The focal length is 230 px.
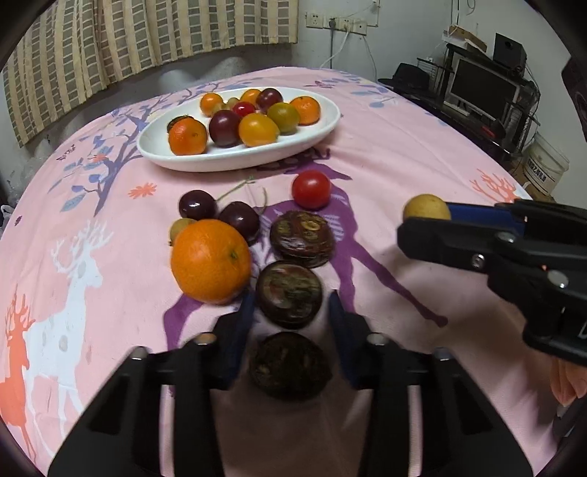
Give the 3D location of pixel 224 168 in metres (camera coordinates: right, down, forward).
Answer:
(-0.058, -0.064, 0.185)

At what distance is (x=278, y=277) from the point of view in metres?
0.115

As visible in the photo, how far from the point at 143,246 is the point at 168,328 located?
72 mm

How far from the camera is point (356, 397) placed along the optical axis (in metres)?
0.092

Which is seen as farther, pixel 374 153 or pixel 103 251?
pixel 374 153

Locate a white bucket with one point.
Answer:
(544, 167)

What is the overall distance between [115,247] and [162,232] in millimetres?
48

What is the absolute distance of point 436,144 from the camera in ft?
0.829

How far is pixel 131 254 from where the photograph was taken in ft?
0.471

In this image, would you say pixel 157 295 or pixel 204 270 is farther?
pixel 157 295

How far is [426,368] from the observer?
0.203 feet

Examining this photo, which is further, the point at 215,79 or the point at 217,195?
the point at 215,79

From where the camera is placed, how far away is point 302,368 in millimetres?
88

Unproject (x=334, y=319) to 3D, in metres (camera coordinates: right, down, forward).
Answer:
(0.021, 0.036, 0.100)

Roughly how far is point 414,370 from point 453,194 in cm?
18.4

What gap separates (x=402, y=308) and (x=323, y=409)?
7.6 centimetres

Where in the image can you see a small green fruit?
(181, 227)

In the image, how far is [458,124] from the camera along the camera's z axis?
0.659 metres

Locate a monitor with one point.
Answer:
[480, 87]

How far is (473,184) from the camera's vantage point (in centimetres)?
20.1

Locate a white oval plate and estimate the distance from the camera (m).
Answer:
(235, 157), 0.170 m

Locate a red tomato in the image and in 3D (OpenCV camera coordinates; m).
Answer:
[311,189], at (0.016, -0.039, 0.164)
